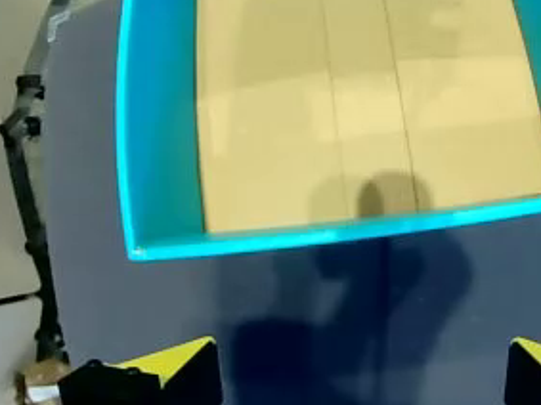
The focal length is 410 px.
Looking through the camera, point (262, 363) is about 40 centimetres away.
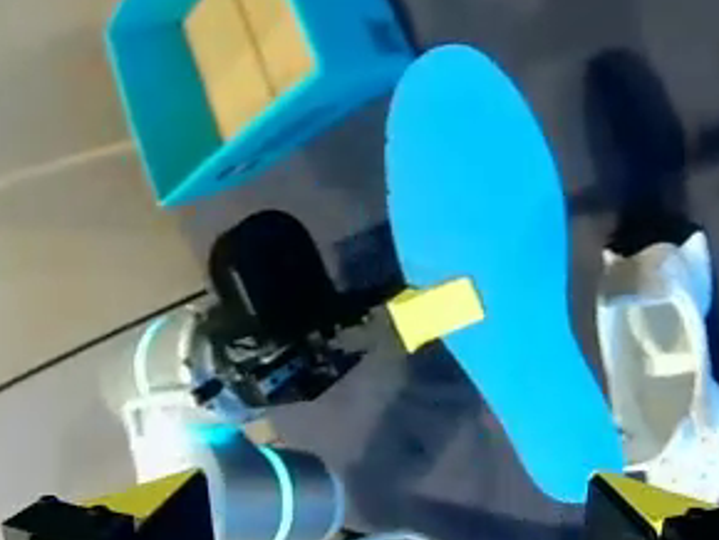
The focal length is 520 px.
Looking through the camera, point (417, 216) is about 25 centimetres away.
